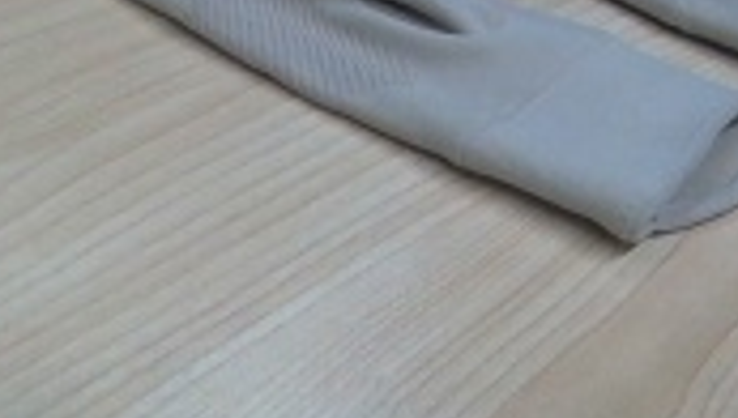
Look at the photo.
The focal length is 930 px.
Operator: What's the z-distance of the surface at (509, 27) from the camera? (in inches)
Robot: 10.6
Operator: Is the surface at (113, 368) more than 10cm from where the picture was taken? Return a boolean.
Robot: True
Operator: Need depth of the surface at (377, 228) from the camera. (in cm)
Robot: 21.1
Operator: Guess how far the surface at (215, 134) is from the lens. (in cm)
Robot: 23.1
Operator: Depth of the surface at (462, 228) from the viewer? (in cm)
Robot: 21.5
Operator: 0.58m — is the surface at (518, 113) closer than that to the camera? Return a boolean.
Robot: True
